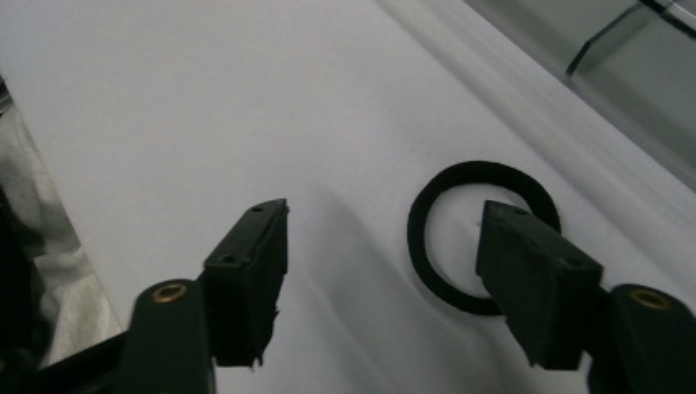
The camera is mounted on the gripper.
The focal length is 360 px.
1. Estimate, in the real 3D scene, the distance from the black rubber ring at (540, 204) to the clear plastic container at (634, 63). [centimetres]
5.8 centimetres
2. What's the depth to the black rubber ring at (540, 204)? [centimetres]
11.2 centimetres
